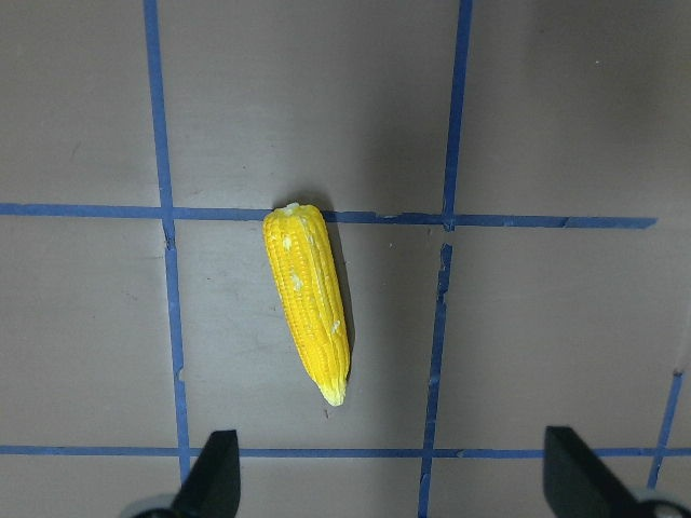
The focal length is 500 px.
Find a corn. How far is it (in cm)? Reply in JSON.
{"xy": [296, 237], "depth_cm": 37.8}
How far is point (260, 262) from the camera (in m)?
0.431
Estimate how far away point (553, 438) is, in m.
0.139
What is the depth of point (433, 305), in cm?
44.8
